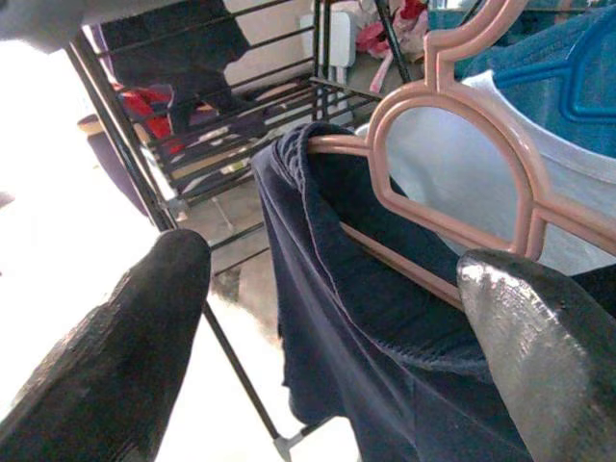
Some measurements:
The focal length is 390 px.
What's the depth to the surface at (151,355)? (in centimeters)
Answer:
6.9 centimeters
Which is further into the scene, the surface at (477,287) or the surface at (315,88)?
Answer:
The surface at (315,88)
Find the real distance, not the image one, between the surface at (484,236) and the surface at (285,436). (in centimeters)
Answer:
73.6 centimeters
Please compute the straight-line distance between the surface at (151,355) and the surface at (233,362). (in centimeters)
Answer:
65.8 centimeters
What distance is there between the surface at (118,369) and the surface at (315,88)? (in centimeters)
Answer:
105.5 centimeters
